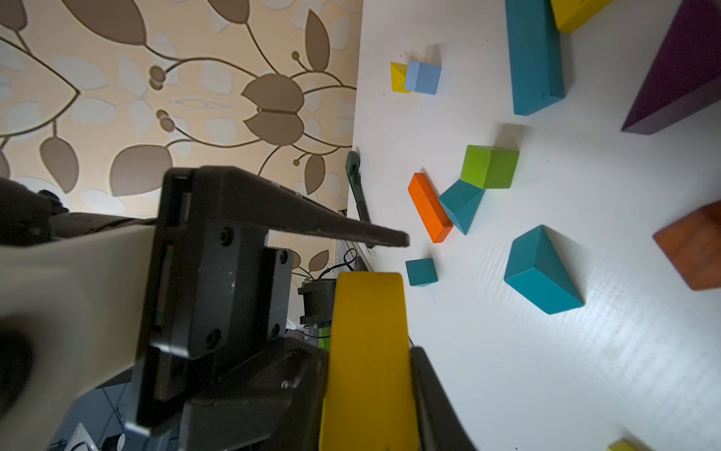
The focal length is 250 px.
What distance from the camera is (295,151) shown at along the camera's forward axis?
686 mm

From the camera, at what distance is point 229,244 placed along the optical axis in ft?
0.346

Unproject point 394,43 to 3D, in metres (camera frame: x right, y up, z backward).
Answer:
(0.042, 0.251, -0.382)

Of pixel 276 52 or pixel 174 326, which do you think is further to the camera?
pixel 276 52

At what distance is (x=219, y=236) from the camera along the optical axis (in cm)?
10.0

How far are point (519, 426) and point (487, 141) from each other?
0.235 m

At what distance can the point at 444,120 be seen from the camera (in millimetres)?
285

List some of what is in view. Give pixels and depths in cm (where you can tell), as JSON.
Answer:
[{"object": "yellow wedge", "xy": [398, 77], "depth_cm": 33.7}, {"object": "pale-blue cube", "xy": [423, 77], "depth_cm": 29.2}, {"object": "yellow bar", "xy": [367, 312]}]

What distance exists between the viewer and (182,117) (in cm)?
58.0

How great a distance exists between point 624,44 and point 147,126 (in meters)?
0.774

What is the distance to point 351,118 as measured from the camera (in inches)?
26.98

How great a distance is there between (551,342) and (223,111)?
708mm

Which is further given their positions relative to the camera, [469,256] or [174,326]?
[469,256]

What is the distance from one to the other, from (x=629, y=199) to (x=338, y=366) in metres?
0.179

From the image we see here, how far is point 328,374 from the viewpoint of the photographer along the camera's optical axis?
0.298ft

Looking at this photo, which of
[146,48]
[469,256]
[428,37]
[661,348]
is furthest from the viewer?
[146,48]

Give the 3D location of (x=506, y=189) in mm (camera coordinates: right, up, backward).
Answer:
(120, 25, -217)

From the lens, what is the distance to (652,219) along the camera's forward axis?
5.34 inches
